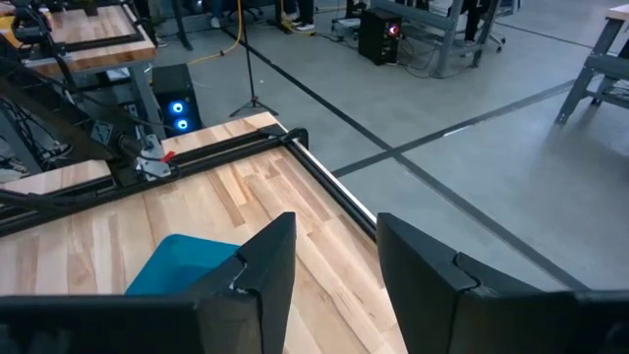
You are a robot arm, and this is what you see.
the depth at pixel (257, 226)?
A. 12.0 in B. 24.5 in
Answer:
B
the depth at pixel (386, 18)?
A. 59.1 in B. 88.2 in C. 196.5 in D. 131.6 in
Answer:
D
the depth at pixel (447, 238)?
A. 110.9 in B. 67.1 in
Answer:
B
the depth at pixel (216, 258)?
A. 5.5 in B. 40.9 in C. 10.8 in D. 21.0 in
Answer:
D
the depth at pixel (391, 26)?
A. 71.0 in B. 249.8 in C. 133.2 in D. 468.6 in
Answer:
C
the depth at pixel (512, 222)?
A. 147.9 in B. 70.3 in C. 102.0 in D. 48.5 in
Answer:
B
